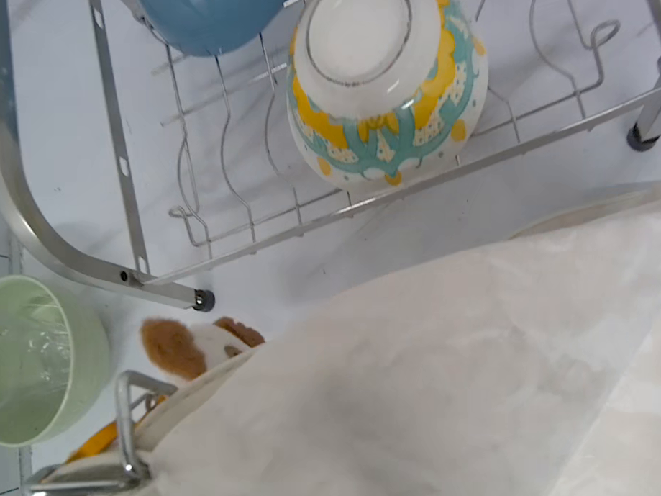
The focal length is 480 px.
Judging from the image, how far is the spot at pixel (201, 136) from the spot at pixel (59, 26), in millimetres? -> 170 mm
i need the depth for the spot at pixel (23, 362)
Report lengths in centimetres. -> 37.6 cm
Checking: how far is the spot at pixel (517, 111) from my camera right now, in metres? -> 0.308 m
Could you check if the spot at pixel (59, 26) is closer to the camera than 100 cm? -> yes
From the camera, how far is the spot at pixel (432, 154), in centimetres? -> 24.6 cm
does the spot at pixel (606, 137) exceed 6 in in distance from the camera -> yes
